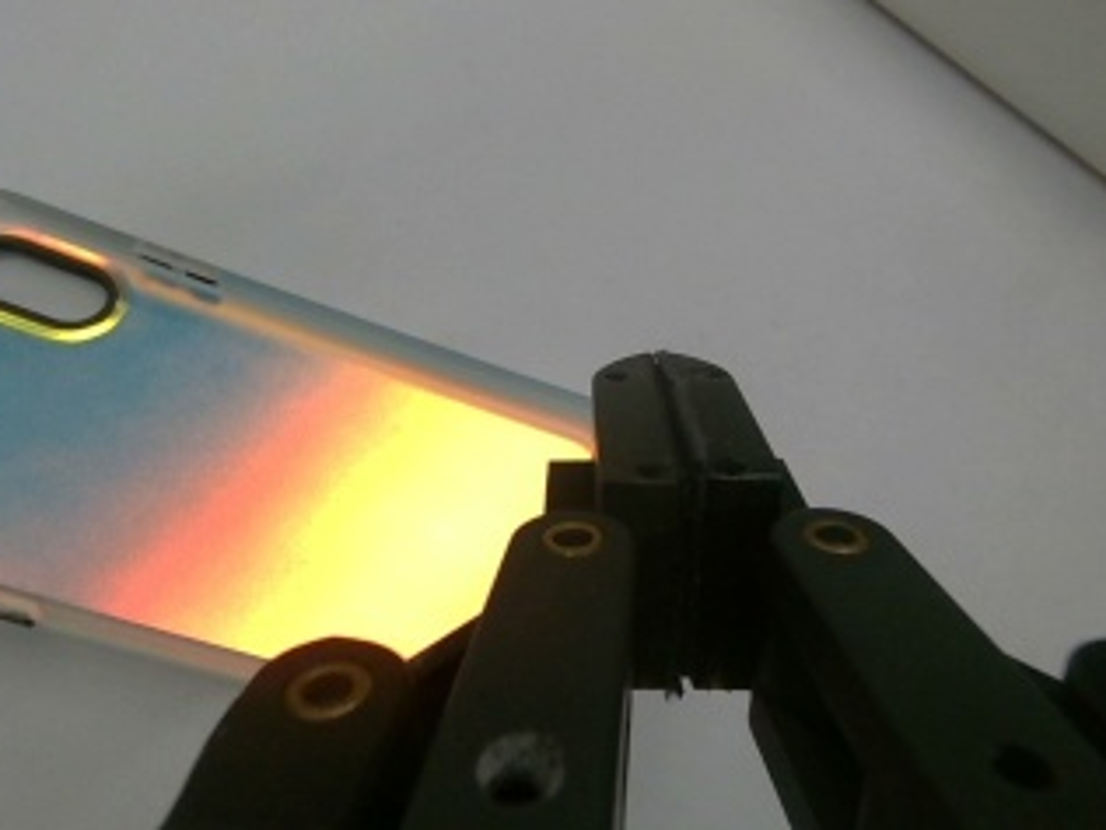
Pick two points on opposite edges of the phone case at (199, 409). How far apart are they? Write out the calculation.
True span ≈ 7.8 cm
Opposite edges: (117, 642), (245, 282)
Apparent span = √((245 − 117)² + (642 − 282)²) = 382 px
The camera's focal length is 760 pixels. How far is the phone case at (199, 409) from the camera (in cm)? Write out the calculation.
Depth = focal length × true span ÷ apparent span = 760 × 7.8 ÷ 382 = 15.5 cm
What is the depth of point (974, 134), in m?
0.292
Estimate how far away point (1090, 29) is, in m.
0.275
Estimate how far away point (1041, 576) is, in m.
0.192
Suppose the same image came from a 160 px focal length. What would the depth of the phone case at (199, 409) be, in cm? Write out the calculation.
Depth = focal length × true span ÷ apparent span = 160 × 7.8 ÷ 382 = 3.3 cm
